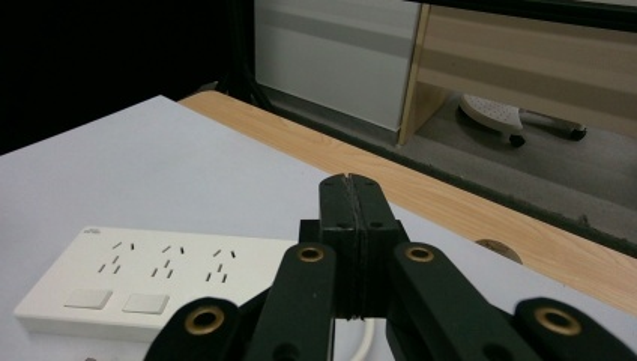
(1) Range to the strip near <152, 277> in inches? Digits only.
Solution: 9.9
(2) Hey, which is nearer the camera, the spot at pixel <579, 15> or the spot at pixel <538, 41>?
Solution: spot at pixel <579, 15>
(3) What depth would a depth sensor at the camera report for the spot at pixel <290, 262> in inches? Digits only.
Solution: 2.7
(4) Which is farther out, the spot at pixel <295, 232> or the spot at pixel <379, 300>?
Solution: spot at pixel <295, 232>
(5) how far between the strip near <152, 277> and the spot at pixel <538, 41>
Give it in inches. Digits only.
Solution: 50.6
